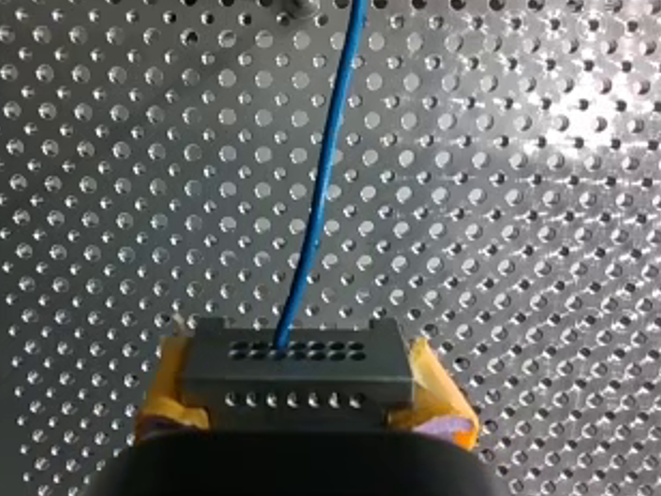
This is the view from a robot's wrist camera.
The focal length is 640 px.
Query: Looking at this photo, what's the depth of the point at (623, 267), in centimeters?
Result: 37.9 cm
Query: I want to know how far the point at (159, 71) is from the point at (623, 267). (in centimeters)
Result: 28.1 cm
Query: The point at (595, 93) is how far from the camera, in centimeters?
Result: 35.7 cm
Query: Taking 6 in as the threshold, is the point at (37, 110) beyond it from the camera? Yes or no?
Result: yes
